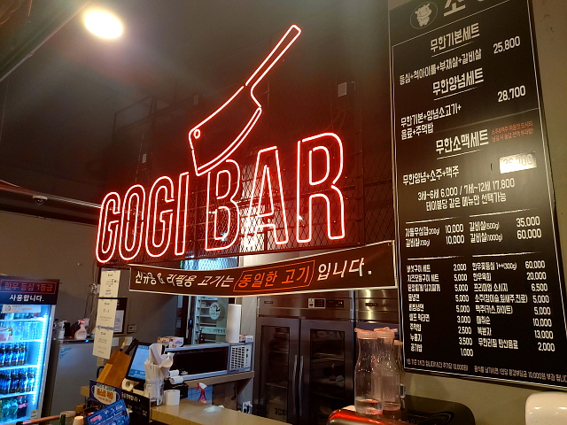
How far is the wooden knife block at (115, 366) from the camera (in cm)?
293.9
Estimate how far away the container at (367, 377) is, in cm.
135.3
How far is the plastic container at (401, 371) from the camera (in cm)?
155.3
